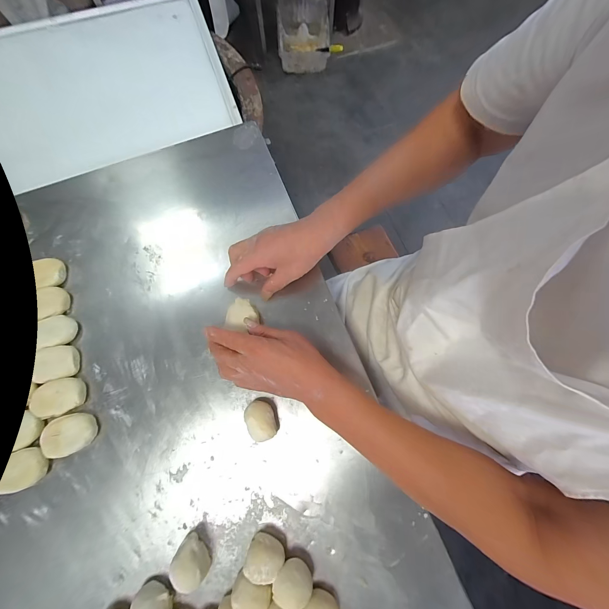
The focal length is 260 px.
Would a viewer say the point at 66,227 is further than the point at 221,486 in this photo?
Yes

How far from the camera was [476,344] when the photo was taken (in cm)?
26.1

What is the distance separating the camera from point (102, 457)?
33.5 centimetres

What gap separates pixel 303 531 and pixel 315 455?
0.085m

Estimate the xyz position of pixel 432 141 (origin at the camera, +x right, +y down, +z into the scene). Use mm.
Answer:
(157, -201, 326)

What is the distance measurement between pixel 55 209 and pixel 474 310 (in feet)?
1.963

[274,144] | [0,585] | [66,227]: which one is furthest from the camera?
[274,144]

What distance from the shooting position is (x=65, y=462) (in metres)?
0.331

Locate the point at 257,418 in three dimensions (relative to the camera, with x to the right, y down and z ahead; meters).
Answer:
(-0.057, 0.141, 0.325)

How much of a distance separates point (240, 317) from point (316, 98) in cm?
173.4

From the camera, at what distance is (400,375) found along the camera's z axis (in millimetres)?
366

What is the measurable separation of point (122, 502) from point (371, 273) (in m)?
0.471

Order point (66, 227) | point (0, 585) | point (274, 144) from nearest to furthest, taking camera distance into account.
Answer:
point (0, 585)
point (66, 227)
point (274, 144)

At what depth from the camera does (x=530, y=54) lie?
0.655 feet

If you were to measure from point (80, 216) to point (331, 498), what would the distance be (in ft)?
1.802

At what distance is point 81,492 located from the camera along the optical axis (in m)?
0.323

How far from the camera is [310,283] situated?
0.407 m

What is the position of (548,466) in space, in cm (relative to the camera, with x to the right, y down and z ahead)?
(18.9, 12.5, 20.5)

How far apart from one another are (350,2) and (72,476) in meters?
2.414

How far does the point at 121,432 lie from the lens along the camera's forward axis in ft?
1.129

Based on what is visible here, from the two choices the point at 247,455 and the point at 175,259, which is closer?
the point at 247,455

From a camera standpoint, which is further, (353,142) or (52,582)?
(353,142)

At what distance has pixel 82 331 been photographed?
0.376 meters
